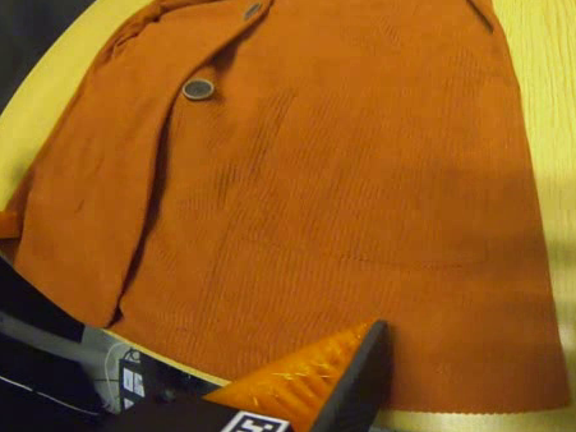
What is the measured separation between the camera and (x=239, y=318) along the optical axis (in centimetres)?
19.2

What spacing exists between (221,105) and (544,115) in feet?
0.657

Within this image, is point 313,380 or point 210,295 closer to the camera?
point 313,380

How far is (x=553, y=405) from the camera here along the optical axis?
0.116 m

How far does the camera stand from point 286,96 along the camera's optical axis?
24.8 cm

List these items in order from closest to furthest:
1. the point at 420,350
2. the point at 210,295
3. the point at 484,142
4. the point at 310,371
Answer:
the point at 310,371, the point at 420,350, the point at 484,142, the point at 210,295

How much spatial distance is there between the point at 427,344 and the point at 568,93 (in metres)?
0.166

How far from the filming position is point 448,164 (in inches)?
7.20

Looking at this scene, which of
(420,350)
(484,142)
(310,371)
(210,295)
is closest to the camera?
(310,371)

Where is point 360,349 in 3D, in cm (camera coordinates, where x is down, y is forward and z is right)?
(5.2, 13.5, 2.1)

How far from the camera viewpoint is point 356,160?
0.672ft

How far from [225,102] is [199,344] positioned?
0.545 feet

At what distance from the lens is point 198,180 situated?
24.0cm

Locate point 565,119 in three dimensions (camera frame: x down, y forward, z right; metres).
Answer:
(-0.055, 0.166, 0.137)

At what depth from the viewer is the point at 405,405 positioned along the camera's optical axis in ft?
0.470

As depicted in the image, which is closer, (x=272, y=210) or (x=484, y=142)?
(x=484, y=142)

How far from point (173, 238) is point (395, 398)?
14.7 centimetres

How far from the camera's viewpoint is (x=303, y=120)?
0.233m

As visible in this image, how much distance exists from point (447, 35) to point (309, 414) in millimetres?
249

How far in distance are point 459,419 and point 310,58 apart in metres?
0.249

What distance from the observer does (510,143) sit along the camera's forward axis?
17.4 cm

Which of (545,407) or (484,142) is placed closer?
(545,407)

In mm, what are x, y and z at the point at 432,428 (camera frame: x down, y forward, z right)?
(95, 135, 43)
